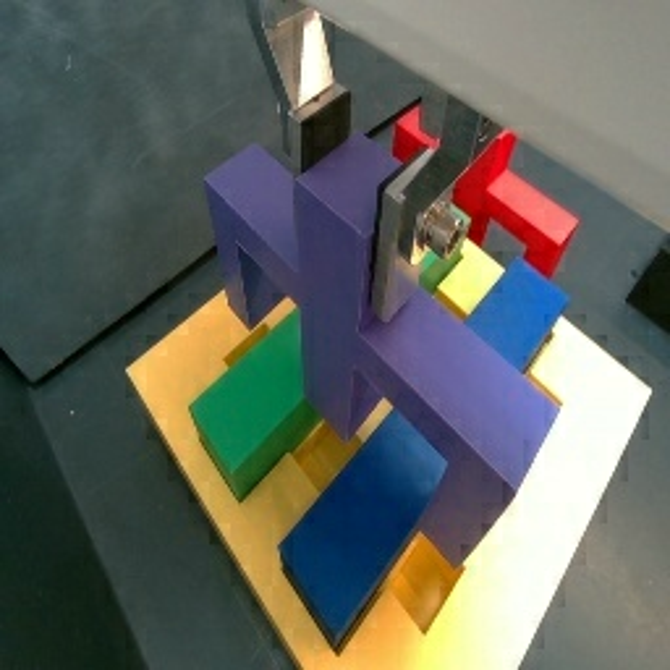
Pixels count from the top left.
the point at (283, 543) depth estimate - 17.8 centimetres.
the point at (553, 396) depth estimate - 24.8 centimetres.
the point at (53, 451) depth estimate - 28.1 centimetres.
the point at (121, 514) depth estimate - 26.2 centimetres.
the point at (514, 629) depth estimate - 18.9 centimetres.
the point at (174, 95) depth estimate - 34.0 centimetres.
